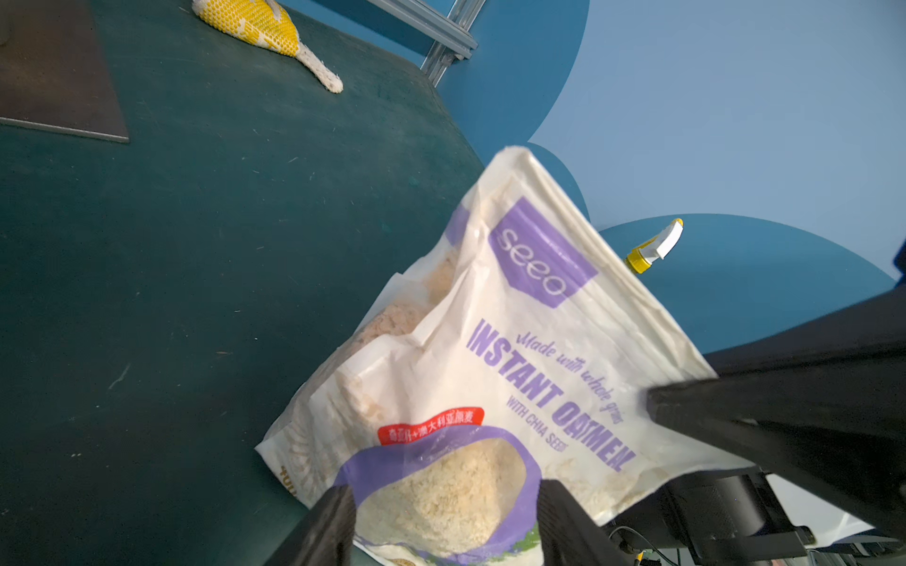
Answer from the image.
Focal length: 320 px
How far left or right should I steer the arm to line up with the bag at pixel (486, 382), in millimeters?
right by 12 millimeters
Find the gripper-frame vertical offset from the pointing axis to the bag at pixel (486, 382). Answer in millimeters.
up by 21 millimeters
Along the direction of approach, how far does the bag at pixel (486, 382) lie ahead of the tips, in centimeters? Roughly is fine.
2 centimeters
